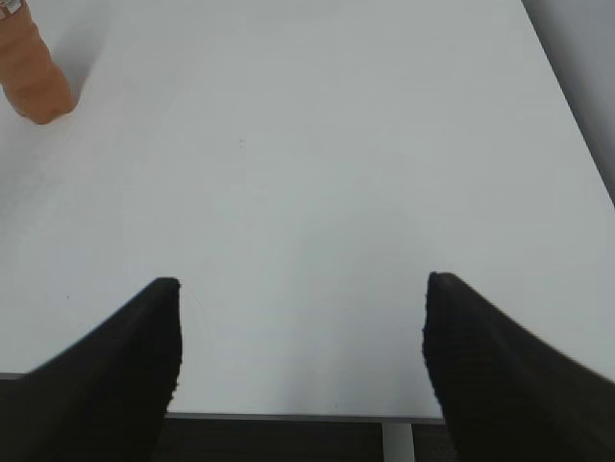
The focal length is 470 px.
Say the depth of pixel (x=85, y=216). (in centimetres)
It's roughly 43.1 cm from the lens.
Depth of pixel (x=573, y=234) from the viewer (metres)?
It's 0.411 m away.
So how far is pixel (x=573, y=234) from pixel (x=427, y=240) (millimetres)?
~126 mm
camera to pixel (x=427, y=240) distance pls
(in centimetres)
41.0 cm, roughly.
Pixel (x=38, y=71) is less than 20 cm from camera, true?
no
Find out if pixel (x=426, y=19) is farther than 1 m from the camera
no
